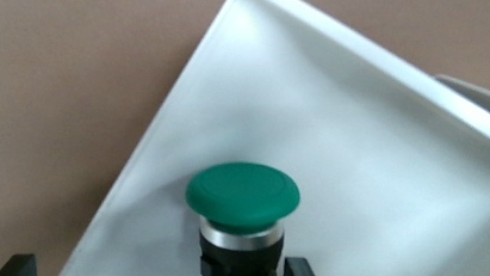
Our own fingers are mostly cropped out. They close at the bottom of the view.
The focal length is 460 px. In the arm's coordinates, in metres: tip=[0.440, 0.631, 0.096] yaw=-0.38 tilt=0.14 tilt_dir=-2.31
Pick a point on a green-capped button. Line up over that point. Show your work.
Green-capped button: pixel (243, 197)
Where the gripper would land: (172, 225)
Offset right in the image ≈ 0.028 m
Offset up in the image ≈ 0.025 m
Image right, in the arm's axes = (cos(yaw), sin(yaw)) = (cos(-0.38), sin(-0.38)) = (0.929, -0.371)
Image up, in the arm's axes = (-sin(yaw), cos(yaw)) = (0.371, 0.929)
Move = offset right · image right + offset up · image up = 0.028 · (0.929, -0.371) + 0.025 · (0.371, 0.929) = (0.035, 0.013) m
Target = tip + move = (0.440, 0.631) + (0.035, 0.013) = (0.475, 0.644) m
Distance to move = √(0.035² + 0.013²) = 0.037 m
Lined up already (within 0.02 m)? 0.037 ≥ 0.02, so no
